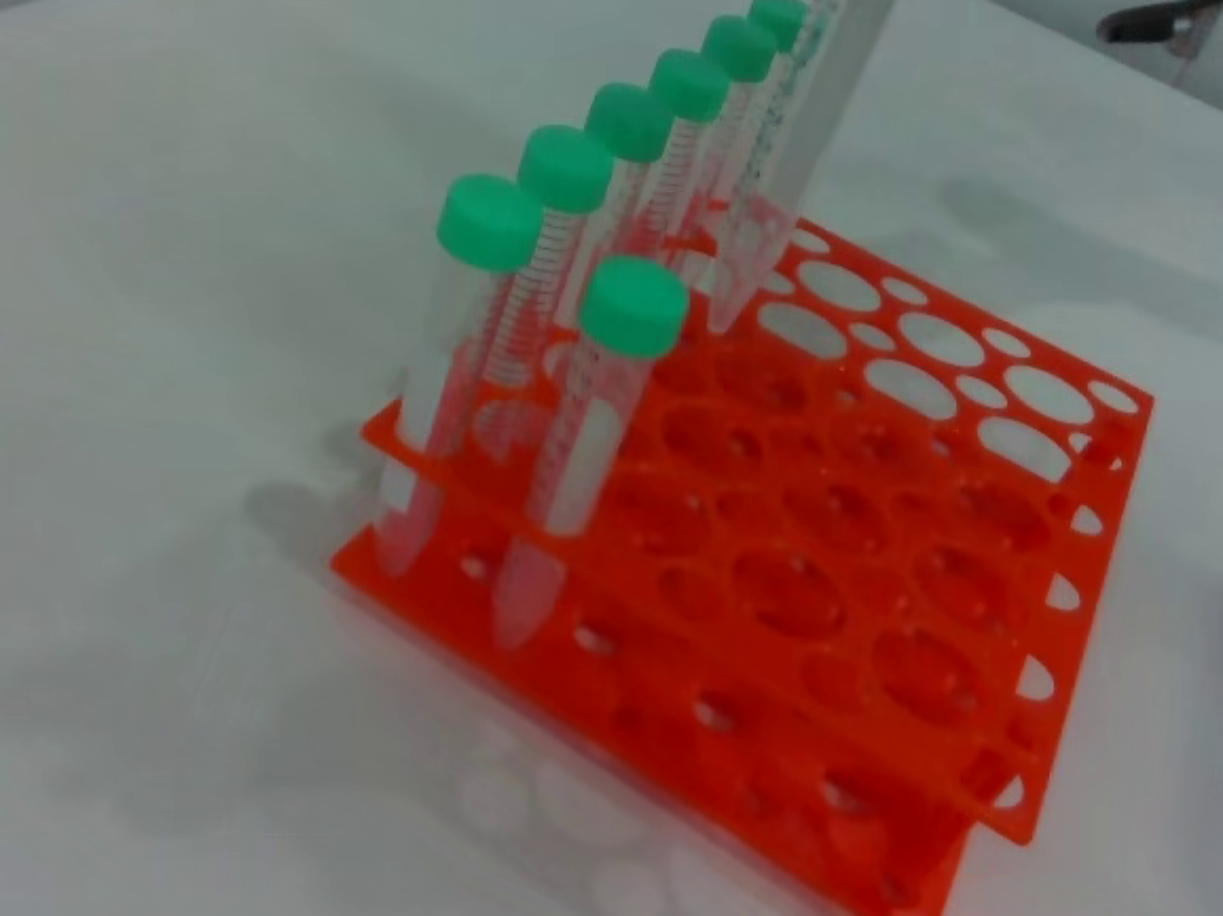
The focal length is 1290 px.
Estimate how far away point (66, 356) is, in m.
0.360
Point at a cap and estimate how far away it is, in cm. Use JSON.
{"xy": [635, 305], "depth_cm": 25.3}
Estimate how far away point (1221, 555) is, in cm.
45.3
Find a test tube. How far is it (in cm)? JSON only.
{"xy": [491, 216], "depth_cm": 26.1}
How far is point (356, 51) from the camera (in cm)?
55.1
